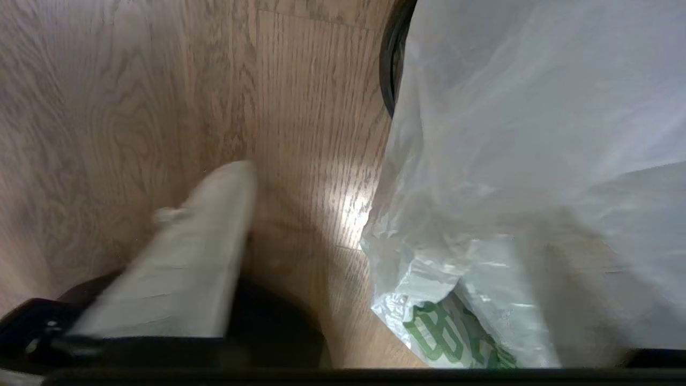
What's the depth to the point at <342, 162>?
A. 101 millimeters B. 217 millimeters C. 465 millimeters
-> C
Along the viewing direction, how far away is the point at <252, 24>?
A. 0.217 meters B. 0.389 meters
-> B
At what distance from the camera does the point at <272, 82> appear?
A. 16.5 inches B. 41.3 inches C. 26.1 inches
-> A
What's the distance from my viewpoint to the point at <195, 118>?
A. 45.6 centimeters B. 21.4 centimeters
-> A
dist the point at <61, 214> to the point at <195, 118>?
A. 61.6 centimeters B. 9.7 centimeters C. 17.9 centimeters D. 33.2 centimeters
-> D
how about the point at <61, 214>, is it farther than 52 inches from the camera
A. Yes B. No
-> B
